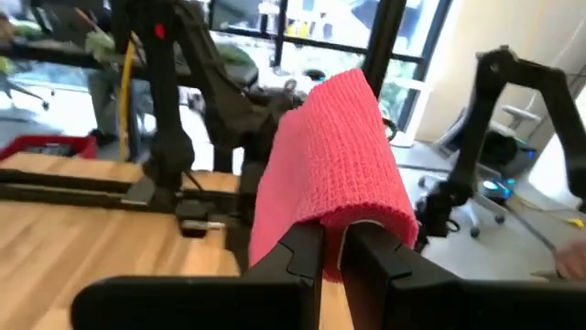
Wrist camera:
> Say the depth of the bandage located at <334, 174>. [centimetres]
9.7
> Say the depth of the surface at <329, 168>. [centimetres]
10.0
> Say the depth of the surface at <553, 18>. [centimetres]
261.9
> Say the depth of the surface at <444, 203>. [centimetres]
64.9
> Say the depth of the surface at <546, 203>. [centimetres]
245.7
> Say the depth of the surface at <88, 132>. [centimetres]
244.2
